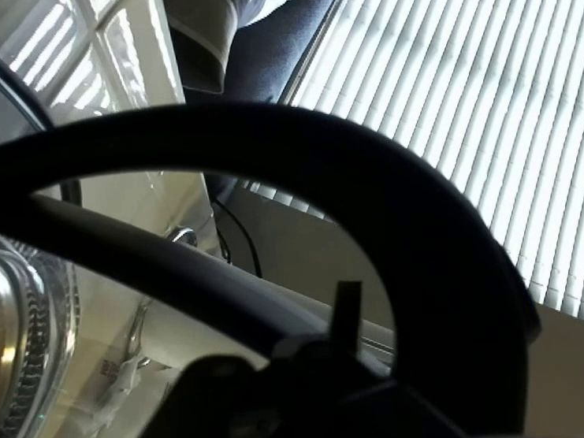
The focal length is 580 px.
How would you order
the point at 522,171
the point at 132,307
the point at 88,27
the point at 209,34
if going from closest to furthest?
the point at 88,27
the point at 132,307
the point at 209,34
the point at 522,171

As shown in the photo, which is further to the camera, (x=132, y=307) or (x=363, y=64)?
(x=363, y=64)

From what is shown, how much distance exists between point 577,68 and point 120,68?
157.2cm

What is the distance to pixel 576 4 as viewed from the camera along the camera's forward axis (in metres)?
1.652

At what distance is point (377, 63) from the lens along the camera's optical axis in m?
1.566

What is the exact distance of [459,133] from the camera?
1484 millimetres

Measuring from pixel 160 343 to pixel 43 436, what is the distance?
0.383 ft

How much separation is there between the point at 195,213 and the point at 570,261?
113.1cm

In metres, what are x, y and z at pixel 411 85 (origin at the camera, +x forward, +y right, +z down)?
(1.541, 0.321, -0.359)

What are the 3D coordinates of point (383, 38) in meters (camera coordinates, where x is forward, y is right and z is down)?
(1.594, 0.254, -0.495)

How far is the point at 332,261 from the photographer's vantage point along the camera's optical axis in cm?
135.1

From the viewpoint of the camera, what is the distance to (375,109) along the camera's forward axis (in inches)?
59.62

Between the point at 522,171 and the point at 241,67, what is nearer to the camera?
the point at 241,67

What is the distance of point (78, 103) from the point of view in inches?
11.41

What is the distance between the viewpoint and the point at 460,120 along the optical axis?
1498mm

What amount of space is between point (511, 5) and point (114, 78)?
5.315ft

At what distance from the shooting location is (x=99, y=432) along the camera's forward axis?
1.546 feet

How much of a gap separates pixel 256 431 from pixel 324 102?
1.454 metres

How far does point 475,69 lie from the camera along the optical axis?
155.9 cm

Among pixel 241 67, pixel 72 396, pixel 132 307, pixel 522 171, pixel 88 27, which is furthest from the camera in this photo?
pixel 522 171

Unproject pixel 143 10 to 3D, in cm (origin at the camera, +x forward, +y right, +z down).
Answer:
(31.1, -7.3, -10.5)

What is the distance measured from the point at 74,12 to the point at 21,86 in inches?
2.14
